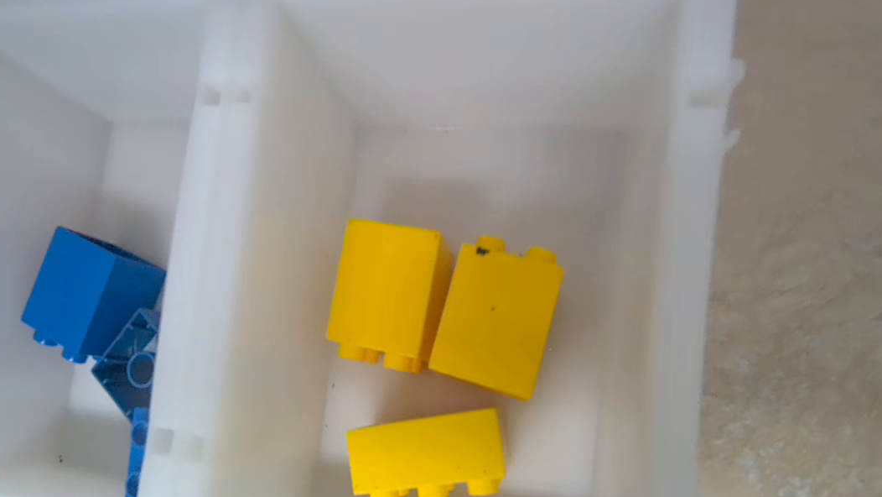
### In the camera's view, should the gripper head right or left to get from the yellow brick seen at [423, 455] to the blue lego seen at [100, 284]?
Options: right | left
left

### Does a tool sliding straight from the yellow brick seen at [423, 455] to the blue lego seen at [100, 284] move toward the image's left edge?
Options: no | yes
yes

### If a scanner read this picture from top to bottom, which of the yellow brick seen at [423, 455] or the blue lego seen at [100, 284] would get scanned first?
Options: the blue lego | the yellow brick
the blue lego

### Compared with the blue lego seen at [100, 284], does the yellow brick seen at [423, 455] have more room between it and the photo's bottom edge?
Options: yes | no
no

